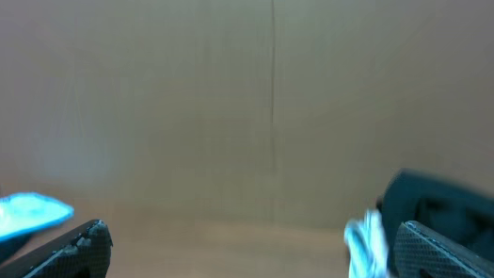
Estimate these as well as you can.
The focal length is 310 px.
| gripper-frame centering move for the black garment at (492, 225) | right: 30 cm, then down: 20 cm |
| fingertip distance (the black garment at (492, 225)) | 42 cm |
